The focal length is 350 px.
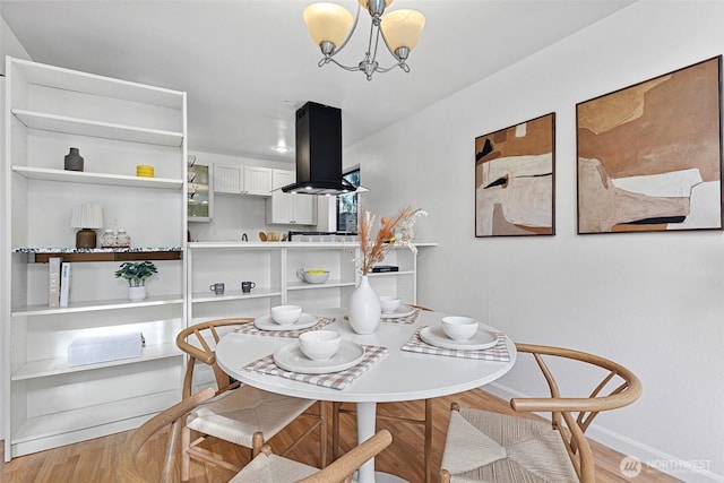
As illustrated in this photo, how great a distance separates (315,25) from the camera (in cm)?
144

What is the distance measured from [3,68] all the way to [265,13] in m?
1.57

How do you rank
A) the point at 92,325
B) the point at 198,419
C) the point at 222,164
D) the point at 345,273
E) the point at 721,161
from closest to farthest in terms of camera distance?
the point at 198,419, the point at 721,161, the point at 92,325, the point at 345,273, the point at 222,164

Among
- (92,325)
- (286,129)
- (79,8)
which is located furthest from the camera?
(286,129)

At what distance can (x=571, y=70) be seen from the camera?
2.18 meters

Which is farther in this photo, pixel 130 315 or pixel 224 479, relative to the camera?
pixel 130 315

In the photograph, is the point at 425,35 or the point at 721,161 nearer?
the point at 721,161

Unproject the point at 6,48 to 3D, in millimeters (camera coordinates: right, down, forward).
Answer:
(-2061, -1121, 2039)

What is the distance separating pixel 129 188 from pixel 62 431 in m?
1.55

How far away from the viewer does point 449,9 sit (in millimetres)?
1926

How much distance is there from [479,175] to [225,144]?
3370 mm

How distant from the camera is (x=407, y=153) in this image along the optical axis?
145 inches

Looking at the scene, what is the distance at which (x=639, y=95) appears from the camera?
6.06 ft

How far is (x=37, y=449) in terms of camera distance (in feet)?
6.39

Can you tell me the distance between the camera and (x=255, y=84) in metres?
2.86

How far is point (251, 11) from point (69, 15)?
1.01 m

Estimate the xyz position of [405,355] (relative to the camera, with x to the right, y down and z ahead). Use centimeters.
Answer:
(15, 40, 122)

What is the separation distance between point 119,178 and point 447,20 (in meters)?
2.19

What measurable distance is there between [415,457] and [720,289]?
166 cm

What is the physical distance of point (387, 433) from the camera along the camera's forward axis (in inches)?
33.0

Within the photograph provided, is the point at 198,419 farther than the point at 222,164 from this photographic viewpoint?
No

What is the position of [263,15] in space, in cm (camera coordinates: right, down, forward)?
(-56, -127, 198)

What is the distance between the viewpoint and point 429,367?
1.12m
